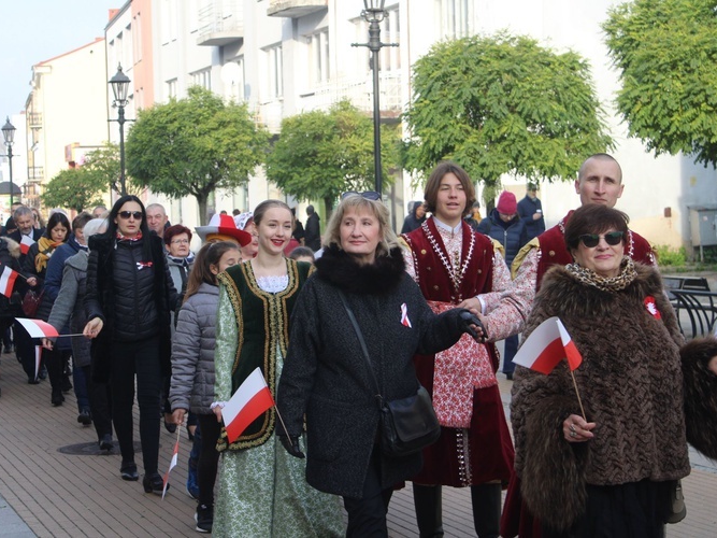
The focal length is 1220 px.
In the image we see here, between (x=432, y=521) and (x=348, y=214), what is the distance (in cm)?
181

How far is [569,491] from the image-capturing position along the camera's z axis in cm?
443

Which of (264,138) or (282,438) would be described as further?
(264,138)

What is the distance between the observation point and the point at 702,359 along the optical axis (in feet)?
15.1

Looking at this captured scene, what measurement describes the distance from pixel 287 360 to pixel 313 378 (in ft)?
0.44

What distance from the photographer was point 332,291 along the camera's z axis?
5.22 m

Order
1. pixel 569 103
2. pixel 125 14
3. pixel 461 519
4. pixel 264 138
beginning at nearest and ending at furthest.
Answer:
pixel 461 519 → pixel 569 103 → pixel 264 138 → pixel 125 14

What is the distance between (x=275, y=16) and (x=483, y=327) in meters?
34.1

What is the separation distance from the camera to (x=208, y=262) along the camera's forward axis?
25.3ft

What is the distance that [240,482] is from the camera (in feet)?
19.6

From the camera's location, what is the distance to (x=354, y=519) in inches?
203

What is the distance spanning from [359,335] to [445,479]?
1261 millimetres

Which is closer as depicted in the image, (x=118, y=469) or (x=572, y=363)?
(x=572, y=363)

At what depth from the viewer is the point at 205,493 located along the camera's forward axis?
7.39m

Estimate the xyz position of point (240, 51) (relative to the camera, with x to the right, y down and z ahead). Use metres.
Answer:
(-4.21, -7.75, 43.30)

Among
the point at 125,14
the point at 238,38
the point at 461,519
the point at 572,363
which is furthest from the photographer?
the point at 125,14

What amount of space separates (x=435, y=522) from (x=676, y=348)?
2.03 metres

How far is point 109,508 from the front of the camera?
26.7 ft

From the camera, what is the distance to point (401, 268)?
5.34m

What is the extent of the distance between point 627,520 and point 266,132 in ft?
102

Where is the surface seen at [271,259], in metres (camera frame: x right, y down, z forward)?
(-0.44, -0.05, 6.16)

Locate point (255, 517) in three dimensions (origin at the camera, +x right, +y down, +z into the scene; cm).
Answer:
(-51, 121, 596)

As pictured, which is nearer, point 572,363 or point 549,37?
point 572,363
